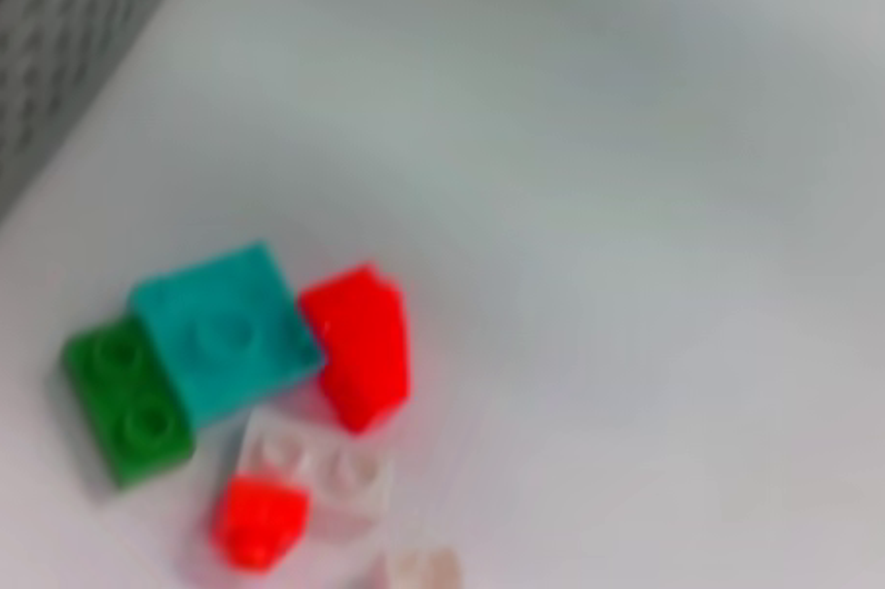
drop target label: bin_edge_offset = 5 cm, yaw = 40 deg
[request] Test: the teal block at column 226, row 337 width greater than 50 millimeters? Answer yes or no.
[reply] No
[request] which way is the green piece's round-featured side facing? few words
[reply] Up, toward the camera
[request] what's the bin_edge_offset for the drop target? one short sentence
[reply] The bin_edge_offset is 5 cm.
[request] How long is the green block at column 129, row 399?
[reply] 32 millimeters
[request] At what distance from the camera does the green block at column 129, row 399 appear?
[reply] 230 millimeters
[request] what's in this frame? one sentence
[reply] A blurry close view of a few small plastic pieces in green, teal, red and whitish tones clustered at the lower left of a pale surface, with a grey textured area in the top left corner.
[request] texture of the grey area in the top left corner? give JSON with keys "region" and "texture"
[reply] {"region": "top left corner", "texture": "repeating rows of small dark marks"}
